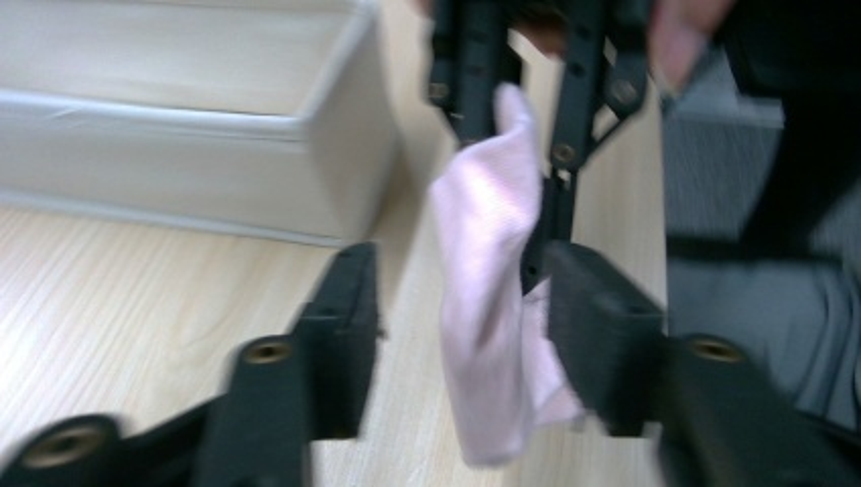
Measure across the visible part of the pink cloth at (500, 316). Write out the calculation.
Physical size ≈ 8.9 cm
Edge pixels: (473, 144), (521, 448)
Size in pixels = √((521 − 473)² + (448 − 144)²) = 308 px
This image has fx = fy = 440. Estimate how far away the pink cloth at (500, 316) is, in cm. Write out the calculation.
Depth = focal length × physical size / size in pixels = 440 × 8.9 / 308 = 12.7 cm
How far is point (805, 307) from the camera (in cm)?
27.1
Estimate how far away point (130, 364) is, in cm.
24.5
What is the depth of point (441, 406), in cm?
22.2
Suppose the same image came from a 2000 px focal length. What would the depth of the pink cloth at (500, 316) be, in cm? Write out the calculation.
Depth = focal length × physical size / size in pixels = 2000 × 8.9 / 308 = 57.8 cm
